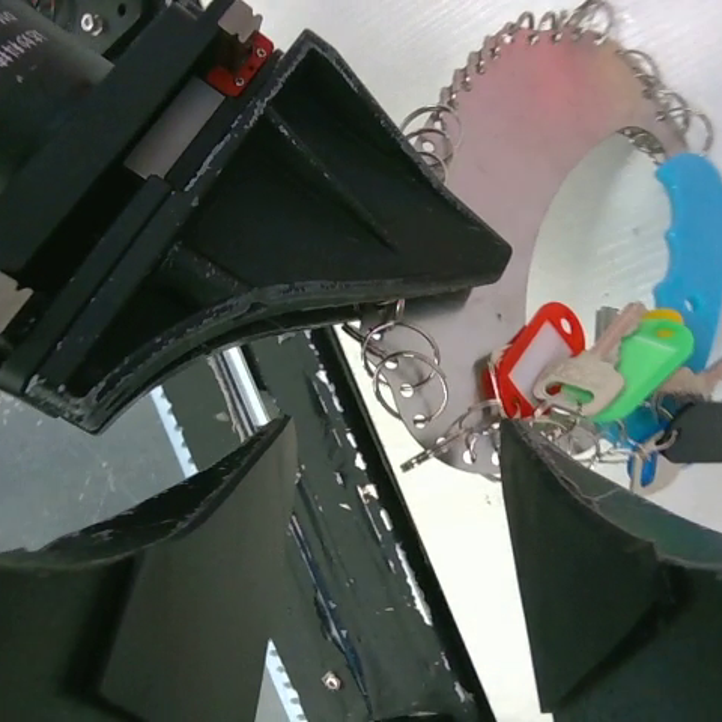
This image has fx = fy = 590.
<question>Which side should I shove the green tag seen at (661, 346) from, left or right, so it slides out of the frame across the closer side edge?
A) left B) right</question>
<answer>A</answer>
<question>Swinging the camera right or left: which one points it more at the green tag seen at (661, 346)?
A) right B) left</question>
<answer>A</answer>
